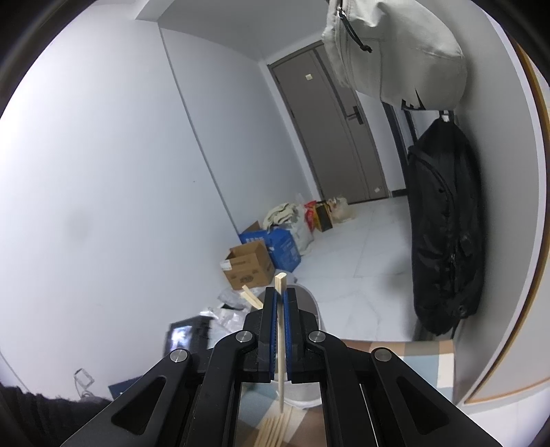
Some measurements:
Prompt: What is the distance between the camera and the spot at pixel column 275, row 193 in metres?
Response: 1.94 m

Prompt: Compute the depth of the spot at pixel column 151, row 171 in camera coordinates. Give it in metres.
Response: 0.97 m

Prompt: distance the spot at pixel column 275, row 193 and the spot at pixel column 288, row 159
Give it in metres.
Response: 0.54 m

